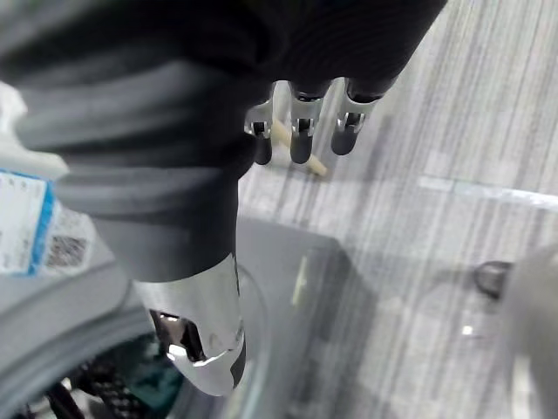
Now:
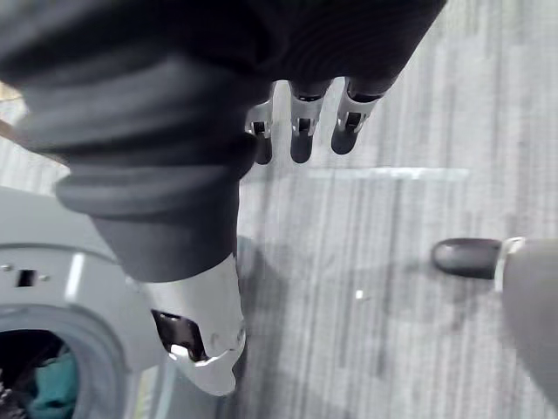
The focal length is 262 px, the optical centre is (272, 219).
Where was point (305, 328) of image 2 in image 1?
[393, 348]
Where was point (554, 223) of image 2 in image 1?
out of view
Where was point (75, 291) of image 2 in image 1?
hidden
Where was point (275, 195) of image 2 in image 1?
[374, 199]
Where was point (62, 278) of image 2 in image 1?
hidden
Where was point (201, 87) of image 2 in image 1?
on the gripper
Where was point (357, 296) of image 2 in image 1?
[463, 328]
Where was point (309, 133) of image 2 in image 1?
on the gripper
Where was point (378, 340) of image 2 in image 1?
[481, 380]
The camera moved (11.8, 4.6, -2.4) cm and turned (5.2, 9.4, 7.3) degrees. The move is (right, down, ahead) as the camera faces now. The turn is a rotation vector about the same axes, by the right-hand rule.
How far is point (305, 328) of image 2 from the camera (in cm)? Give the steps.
In image 1: (393, 348)
Lens distortion: small
With the camera's turn undone = (393, 348) rotated by (-5.2, -9.4, -7.3) degrees = (365, 355)
Shift in x = 365 - 305 = 60 px
Pixels from centre = 365 - 272 = 93 px
Depth = (focal length × move right - pixels from centre × move ahead) / shift = (262 × 11.8 - 93 × (-2.4)) / 60 = (3091.6 - (-223.2)) / 60 = 3314.8 / 60 = 55.2 cm
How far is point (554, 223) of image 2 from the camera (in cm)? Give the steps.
In image 1: out of view, so can't triangulate
Estimated depth ≈ 43.4 cm
